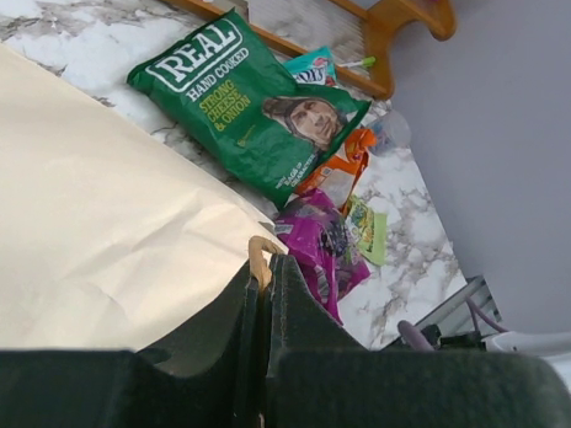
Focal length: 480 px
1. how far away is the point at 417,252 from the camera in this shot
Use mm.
789 mm
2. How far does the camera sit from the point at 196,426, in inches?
2.0 in
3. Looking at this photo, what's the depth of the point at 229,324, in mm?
89 mm
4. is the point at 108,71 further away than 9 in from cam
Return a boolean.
true
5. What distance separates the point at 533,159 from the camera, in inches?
30.5 in
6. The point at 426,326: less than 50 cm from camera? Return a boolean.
false
